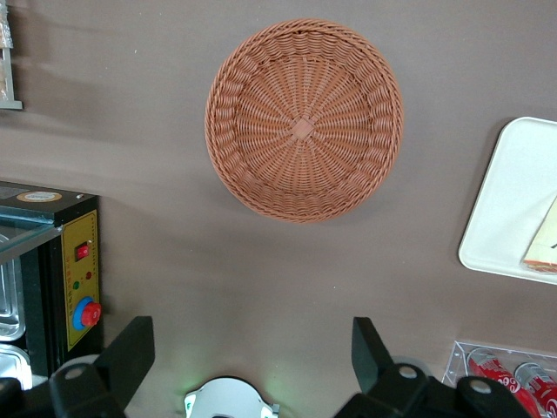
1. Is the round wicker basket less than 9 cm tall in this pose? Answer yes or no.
Yes
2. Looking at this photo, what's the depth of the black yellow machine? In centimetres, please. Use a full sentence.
Judging by eye, the black yellow machine is 52.6 cm from the camera.
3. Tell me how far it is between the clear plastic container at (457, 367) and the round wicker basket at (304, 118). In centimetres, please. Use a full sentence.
Taking depth into account, the clear plastic container at (457, 367) and the round wicker basket at (304, 118) are 56.4 cm apart.
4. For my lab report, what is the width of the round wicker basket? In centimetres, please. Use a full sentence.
The width of the round wicker basket is 29.0 cm.
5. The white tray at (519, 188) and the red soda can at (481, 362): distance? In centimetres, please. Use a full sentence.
The red soda can at (481, 362) lies at a distance from the white tray at (519, 188) of about 32.6 cm.
